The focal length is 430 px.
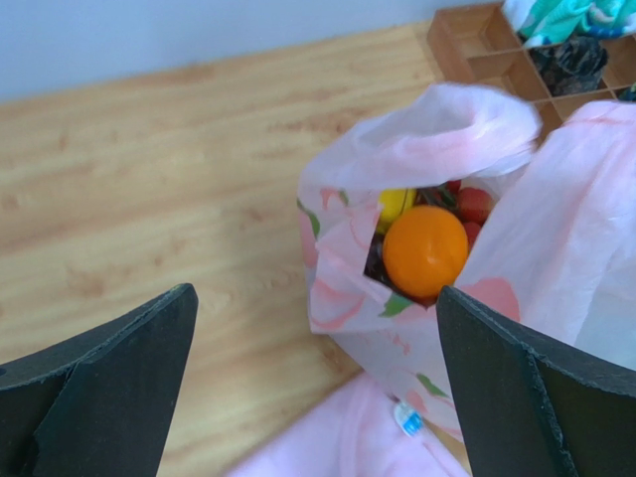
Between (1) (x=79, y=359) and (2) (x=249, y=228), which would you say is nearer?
(1) (x=79, y=359)

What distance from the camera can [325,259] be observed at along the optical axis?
308mm

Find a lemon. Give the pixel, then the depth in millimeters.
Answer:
(394, 206), 418 millimeters

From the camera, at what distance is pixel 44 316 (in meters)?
0.426

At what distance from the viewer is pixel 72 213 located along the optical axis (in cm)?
47.3

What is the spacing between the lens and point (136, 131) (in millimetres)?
521

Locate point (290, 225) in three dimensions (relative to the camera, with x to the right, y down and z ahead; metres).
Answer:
(-0.031, -0.015, 0.484)

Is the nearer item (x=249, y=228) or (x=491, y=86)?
(x=249, y=228)

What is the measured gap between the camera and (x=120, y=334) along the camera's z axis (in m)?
0.096

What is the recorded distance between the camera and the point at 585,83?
1.742ft

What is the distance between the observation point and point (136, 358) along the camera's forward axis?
10.0 centimetres

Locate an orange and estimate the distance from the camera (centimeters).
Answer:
(425,251), 37.4 centimeters

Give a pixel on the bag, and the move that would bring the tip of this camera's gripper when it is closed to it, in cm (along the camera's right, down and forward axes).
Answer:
(605, 229), offset (9.8, -2.3, -0.5)

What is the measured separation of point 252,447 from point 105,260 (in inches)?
9.61

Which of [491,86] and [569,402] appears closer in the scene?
[569,402]

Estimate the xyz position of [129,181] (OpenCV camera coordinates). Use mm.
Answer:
(-217, -66, 493)

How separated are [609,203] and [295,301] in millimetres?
340

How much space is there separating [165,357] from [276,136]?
17.41 inches

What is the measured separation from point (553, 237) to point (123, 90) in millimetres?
544

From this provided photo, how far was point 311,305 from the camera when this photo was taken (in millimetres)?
319
